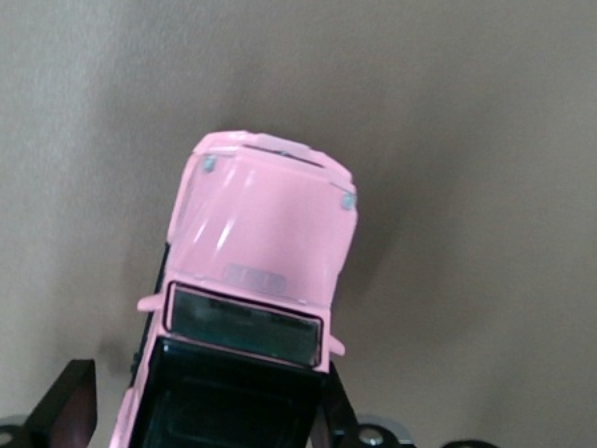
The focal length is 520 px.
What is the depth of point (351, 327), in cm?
17.1
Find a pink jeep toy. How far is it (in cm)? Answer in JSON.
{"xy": [231, 367], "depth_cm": 12.0}
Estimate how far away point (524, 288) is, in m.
0.173
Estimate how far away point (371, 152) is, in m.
0.162
